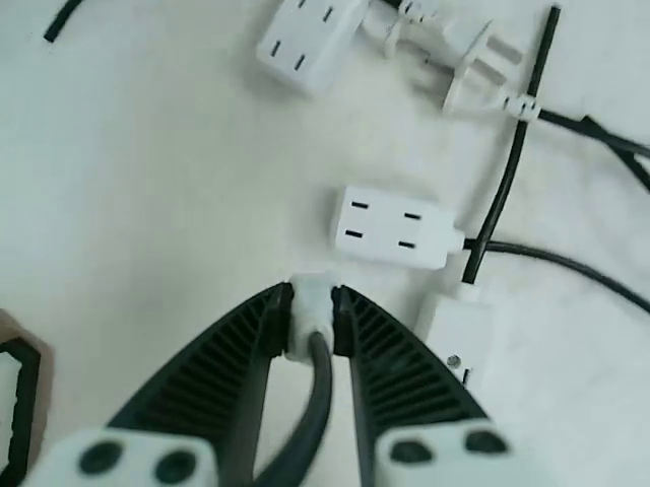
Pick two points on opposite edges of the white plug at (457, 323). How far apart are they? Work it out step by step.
Actual size ≈ 3.5 cm
Edges: (430, 294), (487, 354)
Apparent size = sqrt((487 - 430)^2 + (354 - 294)^2) = 83 px
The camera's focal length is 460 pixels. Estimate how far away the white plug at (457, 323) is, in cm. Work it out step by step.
Distance from the camera = focal length * actual size / apparent size = 460 * 3.5 / 83 = 19.4 cm
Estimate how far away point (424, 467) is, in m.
0.07
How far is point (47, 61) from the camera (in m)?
0.20
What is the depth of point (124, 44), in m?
0.20
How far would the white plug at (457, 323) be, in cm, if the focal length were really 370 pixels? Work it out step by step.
Distance from the camera = focal length * actual size / apparent size = 370 * 3.5 / 83 = 15.6 cm
